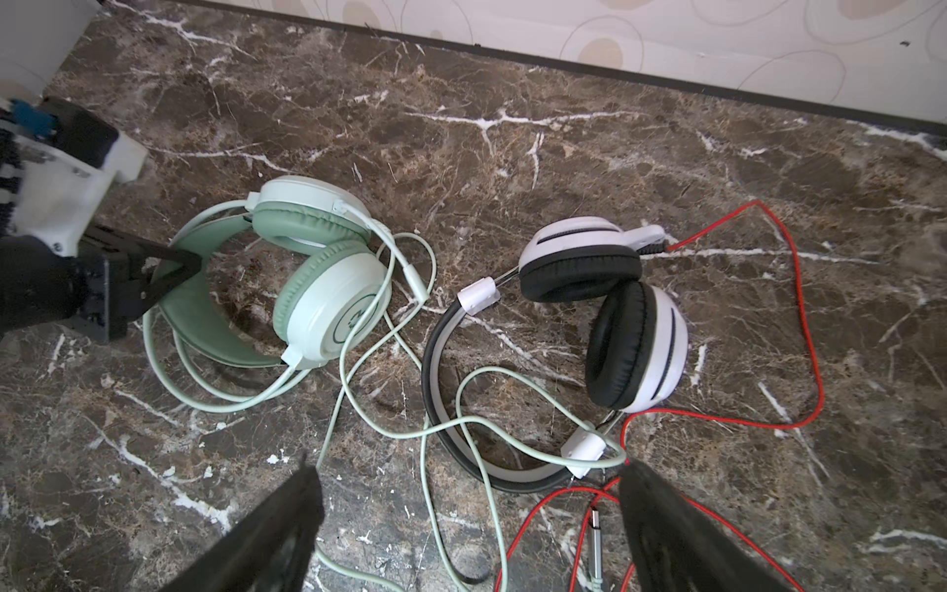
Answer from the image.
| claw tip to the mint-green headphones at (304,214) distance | 26.1 cm. |
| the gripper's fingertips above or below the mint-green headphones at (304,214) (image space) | Below. |
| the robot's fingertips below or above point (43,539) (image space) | Above. |
